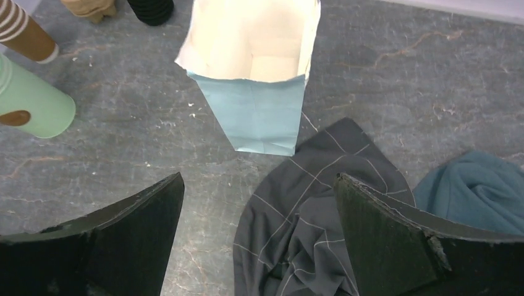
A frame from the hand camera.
Estimate how far the dark cloth at 290,251 sits to the left or right of the gripper tips.
[a] right by 2 inches
[b] left by 2 inches
[a]
Along the approach axis only, how far from the fingertips to the dark cloth at 290,251?
[a] 2 inches
[b] 4 inches
[a]
